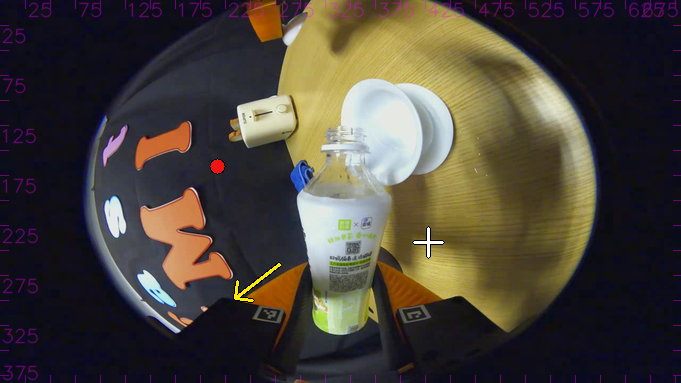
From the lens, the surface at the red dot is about 0.479 meters away.
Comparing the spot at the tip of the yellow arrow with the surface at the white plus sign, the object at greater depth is the spot at the tip of the yellow arrow.
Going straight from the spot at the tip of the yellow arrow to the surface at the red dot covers 0.536 meters.
